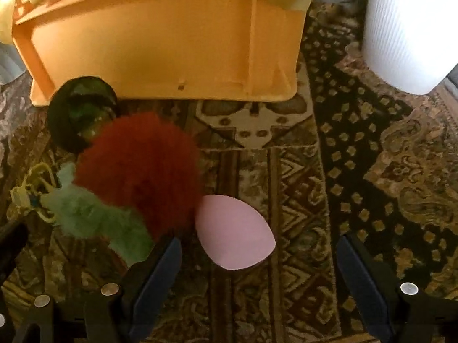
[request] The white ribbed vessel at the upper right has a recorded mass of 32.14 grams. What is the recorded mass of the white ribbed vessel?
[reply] The recorded mass of the white ribbed vessel is 32.14 grams.
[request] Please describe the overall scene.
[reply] A robot gripper is positioned above a patterned rug on which a smooth pink teardrop-shaped object rests beside a fluffy red and green item. A yellow-orange container stands at the top, with a white ribbed vessel at the upper right. A dark rounded object and a small yellow item are also visible on the left.
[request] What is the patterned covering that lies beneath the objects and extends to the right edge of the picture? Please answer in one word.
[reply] Rug
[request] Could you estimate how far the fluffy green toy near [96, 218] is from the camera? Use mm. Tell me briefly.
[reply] About 91 mm from the camera.
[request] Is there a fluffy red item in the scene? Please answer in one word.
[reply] Yes
